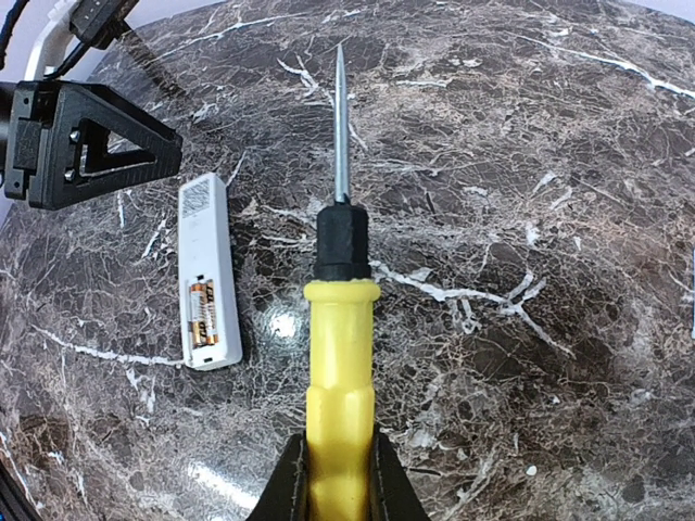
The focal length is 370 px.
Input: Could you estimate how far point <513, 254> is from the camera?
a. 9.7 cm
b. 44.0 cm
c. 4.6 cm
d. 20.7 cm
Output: d
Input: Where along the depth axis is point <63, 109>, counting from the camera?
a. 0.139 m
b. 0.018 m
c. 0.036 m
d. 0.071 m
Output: a
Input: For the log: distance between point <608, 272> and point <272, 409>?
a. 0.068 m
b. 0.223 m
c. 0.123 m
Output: b
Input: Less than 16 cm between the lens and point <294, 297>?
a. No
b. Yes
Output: a
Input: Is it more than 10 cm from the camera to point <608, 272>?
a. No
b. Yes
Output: b
